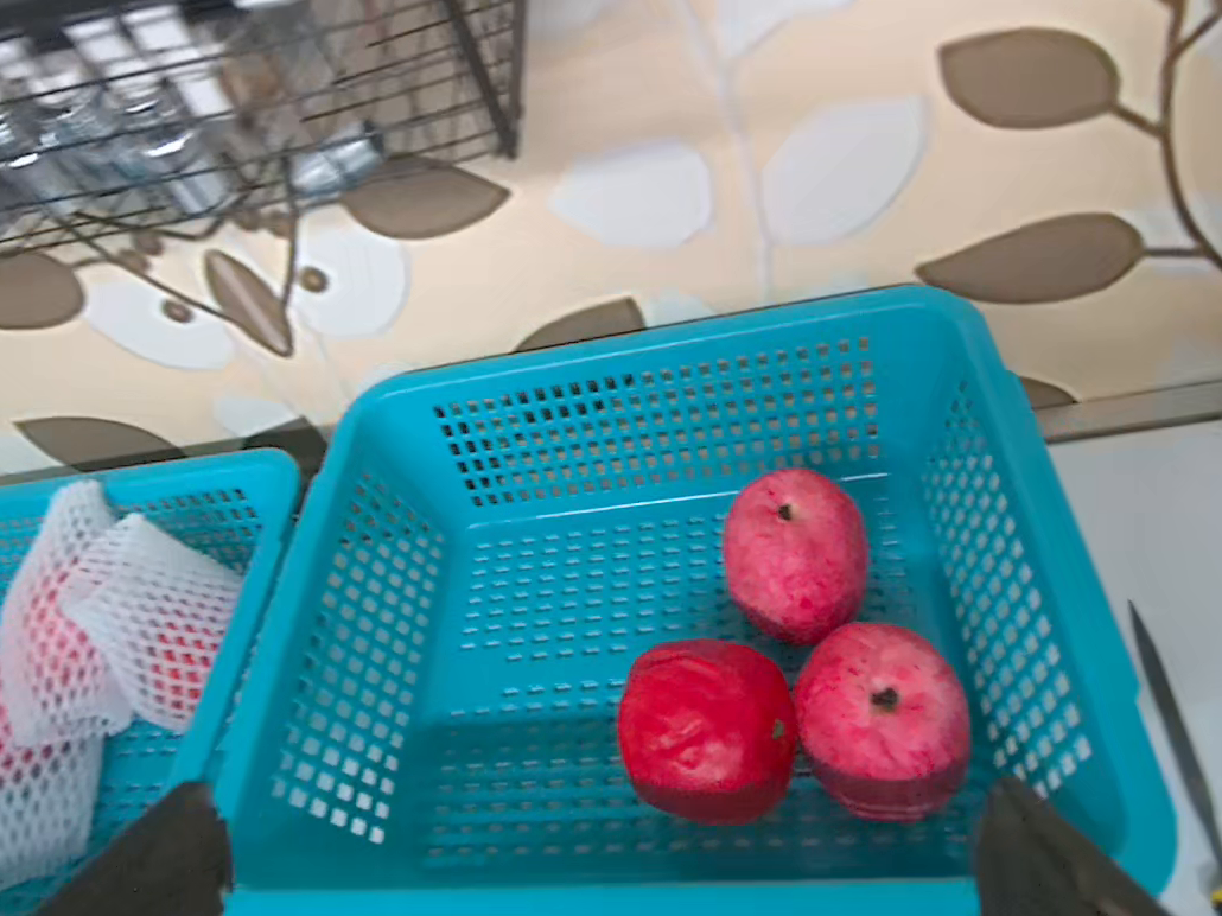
[request] If the bare round red-pink apple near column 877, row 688 were slid sideways to the farther side edge of the photo, which edge would it reach, right or left?
[reply] left
[request] Does a rightward nudge carry the bare round red-pink apple toward the centre or away from the centre of the image?
[reply] away from the centre
